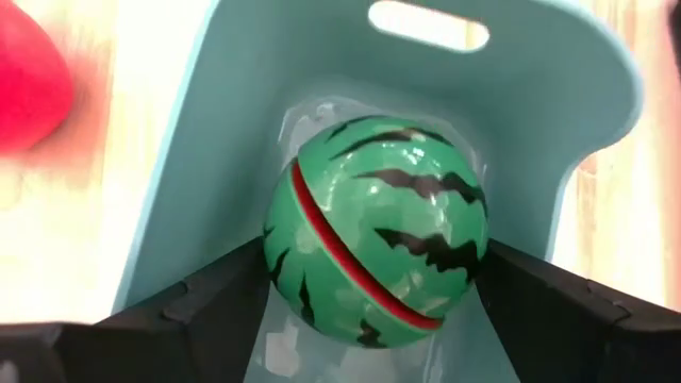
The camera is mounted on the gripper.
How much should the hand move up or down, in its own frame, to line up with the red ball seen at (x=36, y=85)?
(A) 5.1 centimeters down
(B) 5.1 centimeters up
B
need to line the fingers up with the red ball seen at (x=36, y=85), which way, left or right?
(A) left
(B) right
A
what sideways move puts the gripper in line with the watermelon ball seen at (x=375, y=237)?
0.3 centimeters left.
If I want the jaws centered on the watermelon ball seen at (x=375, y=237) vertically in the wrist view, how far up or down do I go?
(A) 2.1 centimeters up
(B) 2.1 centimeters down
A
